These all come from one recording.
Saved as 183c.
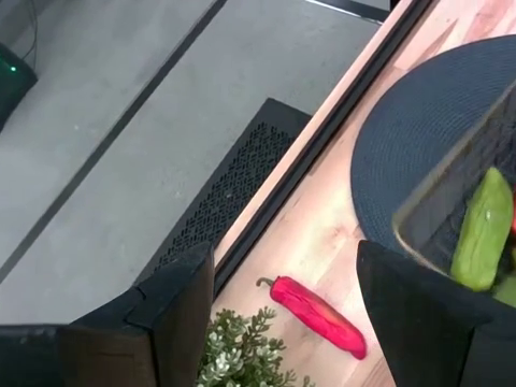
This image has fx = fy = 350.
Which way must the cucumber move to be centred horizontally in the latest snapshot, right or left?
Left.
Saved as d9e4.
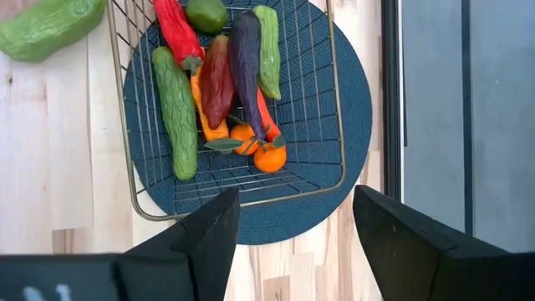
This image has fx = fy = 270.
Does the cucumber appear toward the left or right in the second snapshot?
Left.
